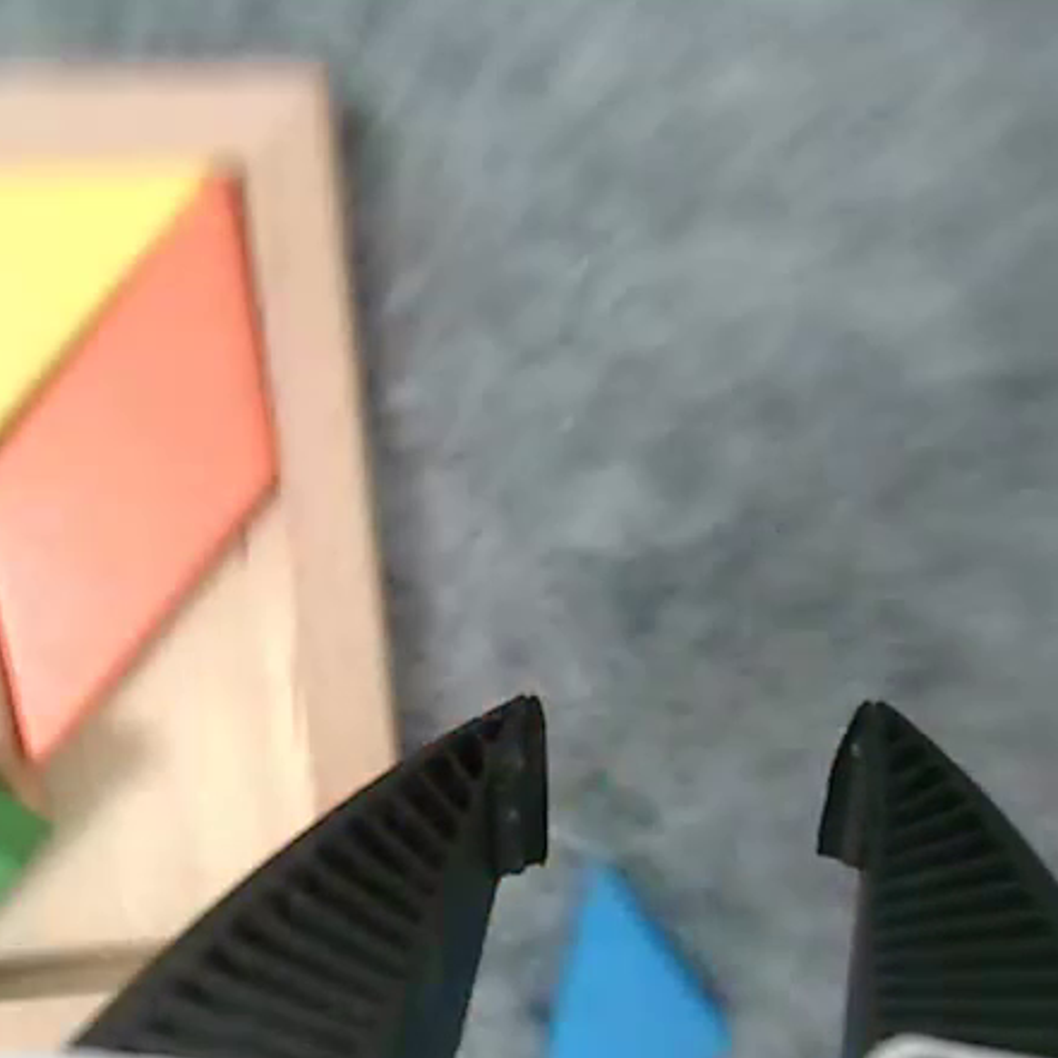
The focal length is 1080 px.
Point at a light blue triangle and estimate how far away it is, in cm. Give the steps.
Position in the image: (622, 1018)
Opposite edges: (554, 997), (729, 1040)
Span in pixels = √((729 − 554)² + (1040 − 997)²) = 180 px
Real span ≈ 2.6 cm
Depth = focal length × real span / span in pixels = 1080 × 2.6 / 180 = 15.6 cm
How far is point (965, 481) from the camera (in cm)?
14.6
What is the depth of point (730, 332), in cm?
13.8
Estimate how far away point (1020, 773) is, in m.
0.15
